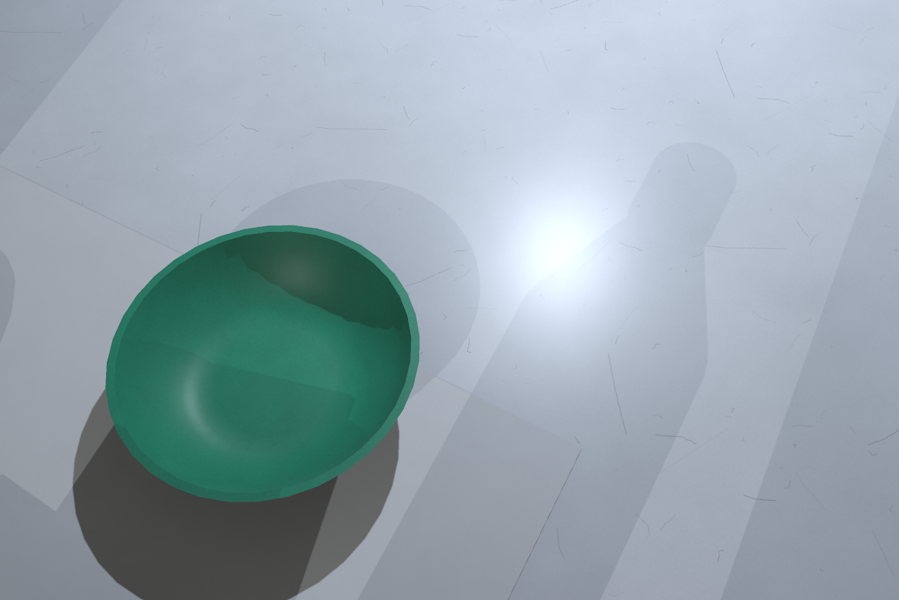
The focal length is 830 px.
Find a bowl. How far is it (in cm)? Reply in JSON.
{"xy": [263, 363], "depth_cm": 31.0}
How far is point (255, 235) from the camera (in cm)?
31.3
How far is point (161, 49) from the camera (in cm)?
40.8
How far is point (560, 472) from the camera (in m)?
0.289
